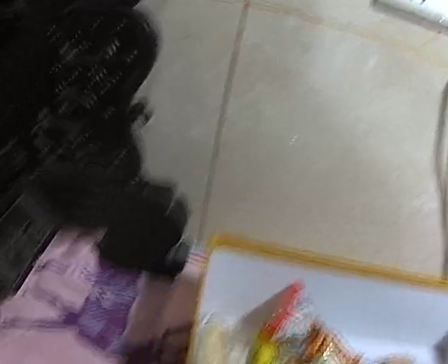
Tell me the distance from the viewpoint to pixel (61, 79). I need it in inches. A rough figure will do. I'd say 15 in.
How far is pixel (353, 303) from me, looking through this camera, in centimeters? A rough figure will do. Estimated at 40 cm.
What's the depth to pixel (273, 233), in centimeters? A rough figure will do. That's 54 cm.
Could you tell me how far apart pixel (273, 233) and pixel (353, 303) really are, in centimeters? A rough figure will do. Straight line: 16 cm.
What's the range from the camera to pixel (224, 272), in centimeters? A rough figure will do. Roughly 40 cm.
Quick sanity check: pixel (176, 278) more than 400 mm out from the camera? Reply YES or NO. YES.
